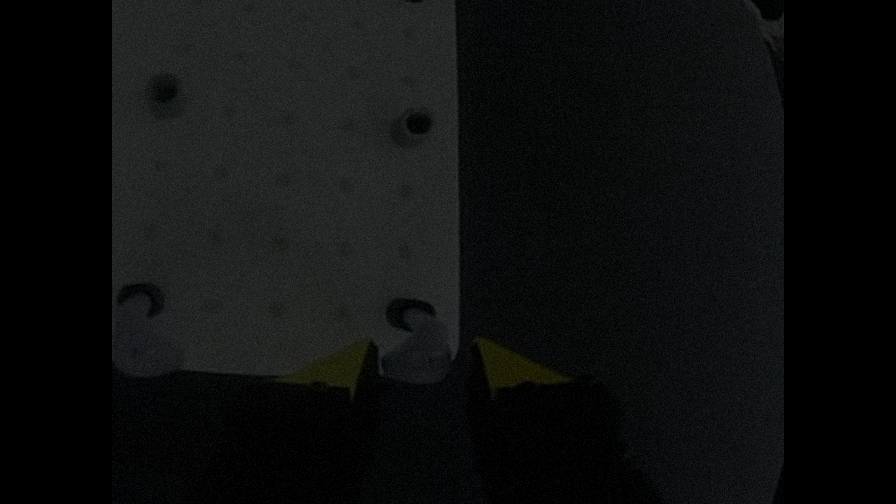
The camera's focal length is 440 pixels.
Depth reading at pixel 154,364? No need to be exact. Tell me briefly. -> Seen from the camera, pixel 154,364 lies at a depth of 80 mm.
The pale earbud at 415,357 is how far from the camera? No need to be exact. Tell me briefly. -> The distance from the camera to the pale earbud at 415,357 is 106 mm.
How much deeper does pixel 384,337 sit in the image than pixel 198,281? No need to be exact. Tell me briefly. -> The additional distance from the camera to pixel 384,337, beyond pixel 198,281, is 24 mm.
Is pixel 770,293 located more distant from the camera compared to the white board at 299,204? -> yes
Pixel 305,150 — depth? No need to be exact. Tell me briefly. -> Along the camera's viewing axis, pixel 305,150 is 130 mm out.
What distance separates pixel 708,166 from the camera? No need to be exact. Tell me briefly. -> Seen from the camera, pixel 708,166 lies at a depth of 243 mm.
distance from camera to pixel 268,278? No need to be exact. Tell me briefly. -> The distance between the lens and pixel 268,278 is 123 mm.
